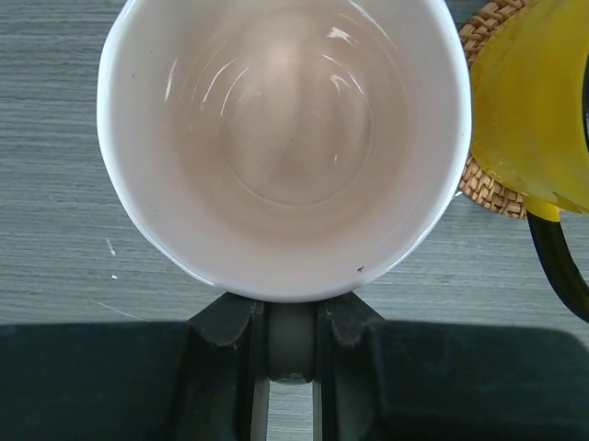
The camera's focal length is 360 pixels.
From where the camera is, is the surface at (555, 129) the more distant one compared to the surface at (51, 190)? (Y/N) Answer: N.
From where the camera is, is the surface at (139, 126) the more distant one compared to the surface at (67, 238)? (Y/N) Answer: N.
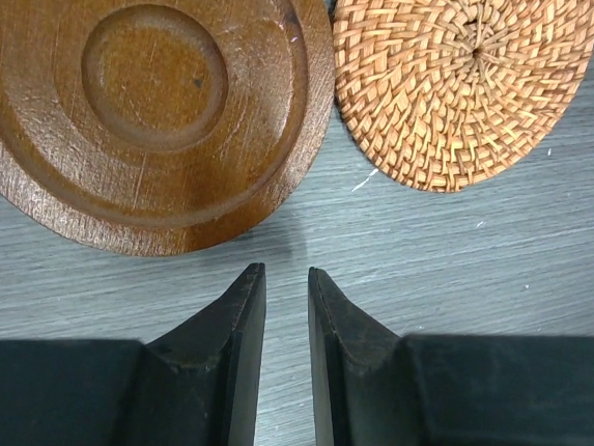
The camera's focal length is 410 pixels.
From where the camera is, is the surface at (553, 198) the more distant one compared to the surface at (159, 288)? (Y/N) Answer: Y.
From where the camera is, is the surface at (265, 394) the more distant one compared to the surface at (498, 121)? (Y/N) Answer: Y.
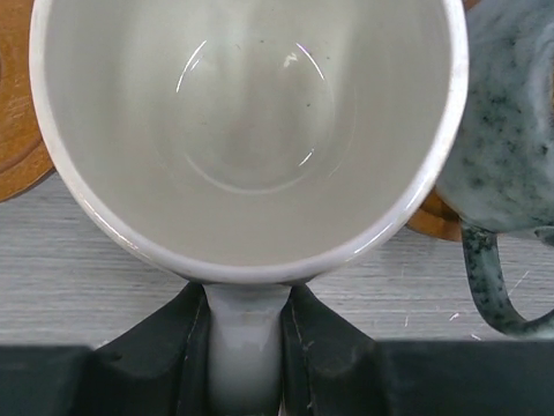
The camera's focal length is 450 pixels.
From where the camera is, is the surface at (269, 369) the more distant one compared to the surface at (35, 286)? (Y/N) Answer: N.
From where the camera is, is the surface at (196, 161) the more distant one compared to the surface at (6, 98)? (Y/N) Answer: N.
